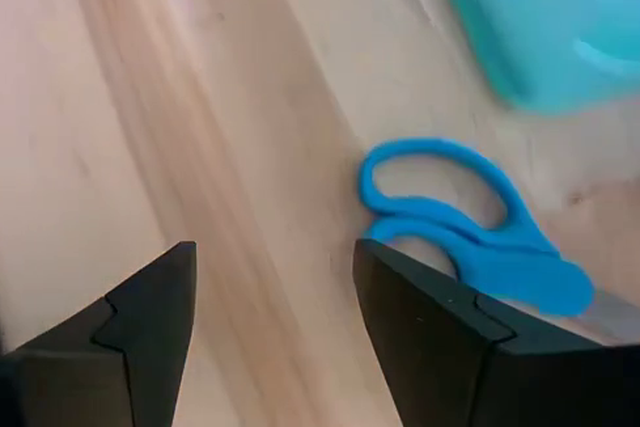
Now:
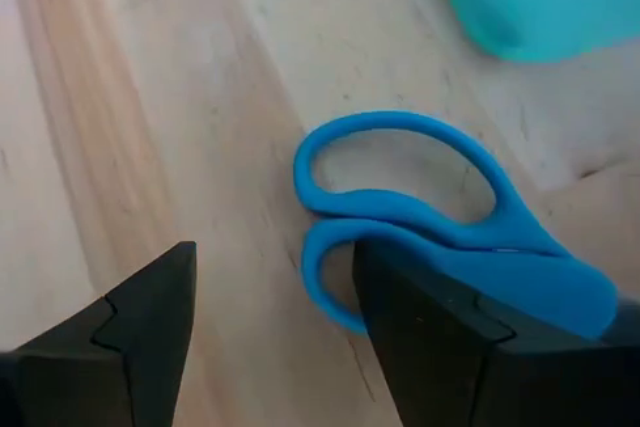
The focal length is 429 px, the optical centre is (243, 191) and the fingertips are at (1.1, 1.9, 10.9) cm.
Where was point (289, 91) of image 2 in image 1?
[348, 114]
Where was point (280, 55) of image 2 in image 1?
[339, 84]
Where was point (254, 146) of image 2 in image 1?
[319, 157]
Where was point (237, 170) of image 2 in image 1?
[305, 178]
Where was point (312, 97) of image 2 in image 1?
[367, 121]
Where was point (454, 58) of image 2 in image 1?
[479, 103]
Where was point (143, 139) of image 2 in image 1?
[219, 149]
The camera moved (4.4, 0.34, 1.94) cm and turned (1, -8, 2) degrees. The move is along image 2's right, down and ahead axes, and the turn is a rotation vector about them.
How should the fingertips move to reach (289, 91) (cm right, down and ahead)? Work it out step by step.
Match in image 1: (348, 114)
Lens distortion: small
Corrected for the turn = (348, 114) rotated by (-1, 8, -2) degrees = (411, 114)
Parallax in x = 411 - 289 = 122 px
Pixels from centre = 411 - 243 = 168 px
Depth = (focal length · move right - pixels from centre · move ahead) / parallax = (429 · 4.4 - 168 · 1.94) / 122 = (1887.6 - 325.92) / 122 = 1561.68 / 122 = 12.8 cm
Right of the camera = (x - centre x) · depth / focal length = (289 - 243) · 12.8 / 429 = 1.4 cm
Down from the camera = (y - centre y) · depth / focal length = (91 - 191) · 12.8 / 429 = -3.0 cm
From the fingertips = (right, down, depth) - fingertips = (1.4, -3.0, 12.8) - (1.1, 1.9, 10.9) = (0.3, -4.9, 1.9) cm
Would closing now pinch that exact spot? no
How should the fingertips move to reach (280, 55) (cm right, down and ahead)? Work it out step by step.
Match in image 1: (339, 84)
Lens distortion: small
Corrected for the turn = (339, 84) rotated by (-1, 8, -2) degrees = (400, 83)
Parallax in x = 400 - 280 = 120 px
Pixels from centre = 400 - 243 = 157 px
Depth = (focal length · move right - pixels from centre · move ahead) / parallax = (429 · 4.4 - 157 · 1.94) / 120 = (1887.6 - 304.58) / 120 = 1583.02 / 120 = 13.2 cm
Right of the camera = (x - centre x) · depth / focal length = (280 - 243) · 13.2 / 429 = 1.1 cm
Down from the camera = (y - centre y) · depth / focal length = (55 - 191) · 13.2 / 429 = -4.2 cm
From the fingertips = (right, down, depth) - fingertips = (1.1, -4.2, 13.2) - (1.1, 1.9, 10.9) = (0.0, -6.1, 2.3) cm
Would closing now pinch that exact spot? no
